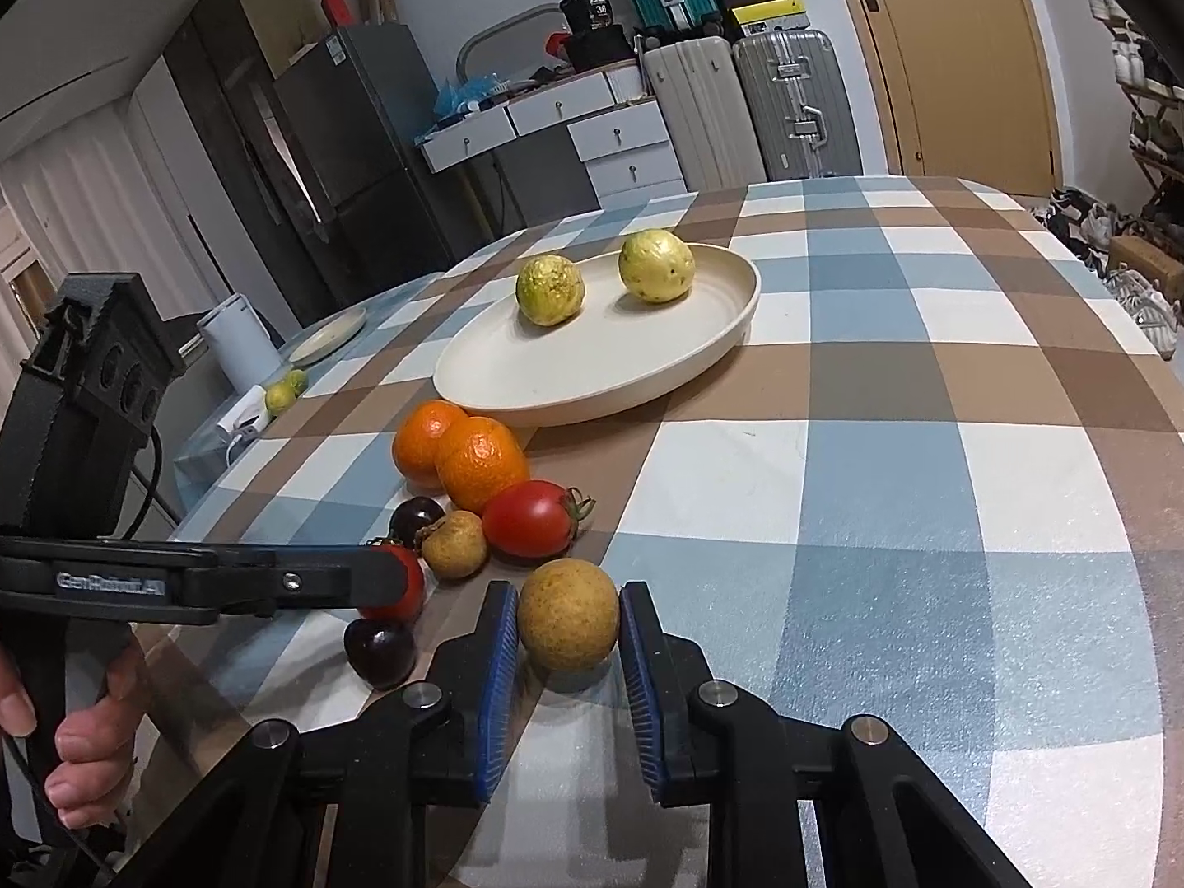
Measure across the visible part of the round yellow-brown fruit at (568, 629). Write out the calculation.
True size ~ 2.7 cm
Edges: (568, 558), (568, 670)
Apparent size = 670 - 558 = 112 px
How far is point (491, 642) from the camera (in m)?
0.090
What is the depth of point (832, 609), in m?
0.124
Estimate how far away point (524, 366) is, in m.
0.302
